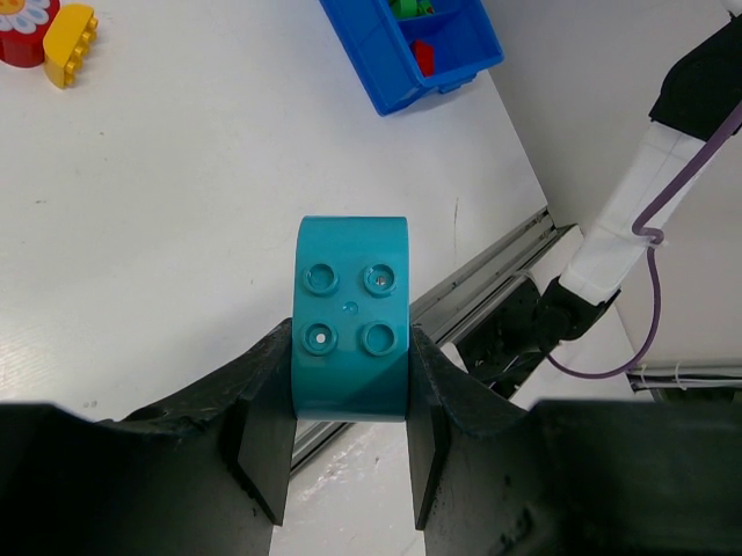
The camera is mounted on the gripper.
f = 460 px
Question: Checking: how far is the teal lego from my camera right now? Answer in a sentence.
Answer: The camera is 4.9 inches from the teal lego.

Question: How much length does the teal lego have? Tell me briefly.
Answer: About 2.3 inches.

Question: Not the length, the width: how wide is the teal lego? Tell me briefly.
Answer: roughly 1.3 inches

